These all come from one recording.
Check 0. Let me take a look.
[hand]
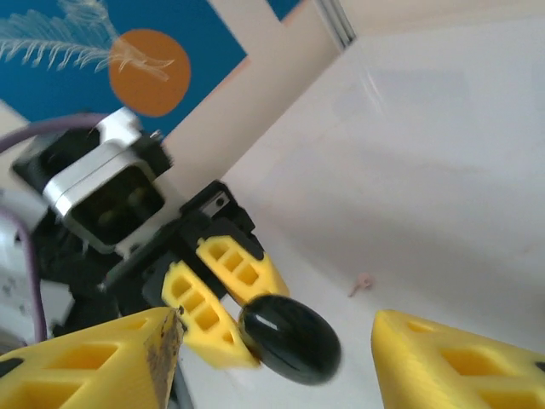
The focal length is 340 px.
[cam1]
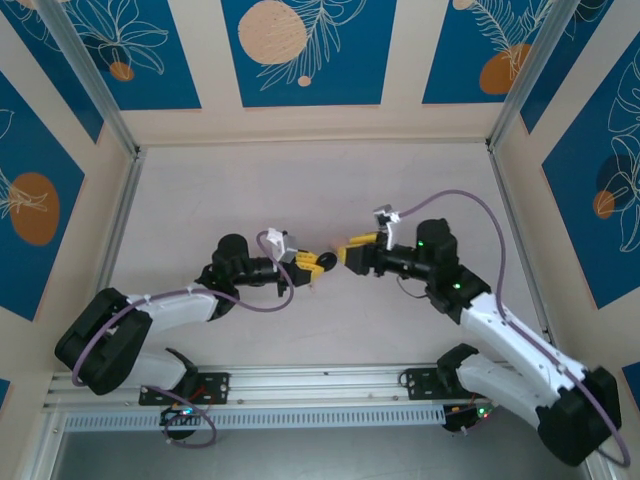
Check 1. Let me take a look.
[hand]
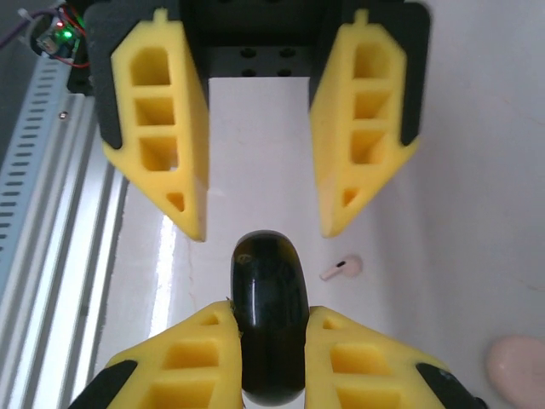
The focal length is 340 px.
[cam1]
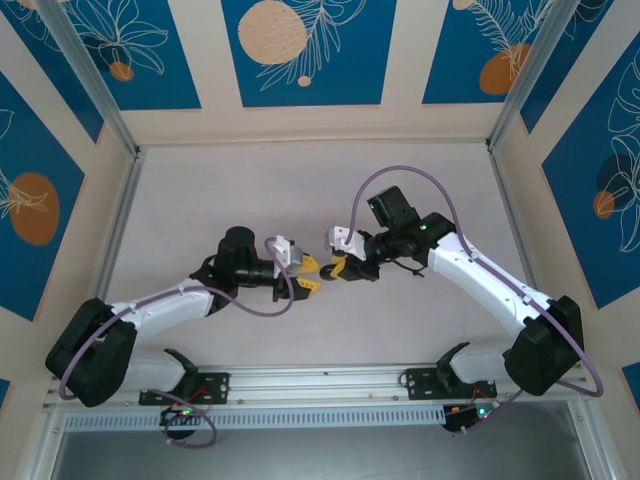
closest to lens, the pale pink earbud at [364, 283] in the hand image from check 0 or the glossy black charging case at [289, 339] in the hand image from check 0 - The glossy black charging case.
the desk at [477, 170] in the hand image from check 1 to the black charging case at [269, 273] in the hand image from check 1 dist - 29.8cm.
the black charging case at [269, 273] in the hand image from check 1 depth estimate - 8.1cm.
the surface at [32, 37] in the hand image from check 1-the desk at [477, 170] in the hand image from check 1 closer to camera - The desk at [477, 170] in the hand image from check 1.
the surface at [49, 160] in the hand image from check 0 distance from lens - 22.0cm.
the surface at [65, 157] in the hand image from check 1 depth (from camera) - 33.6cm.
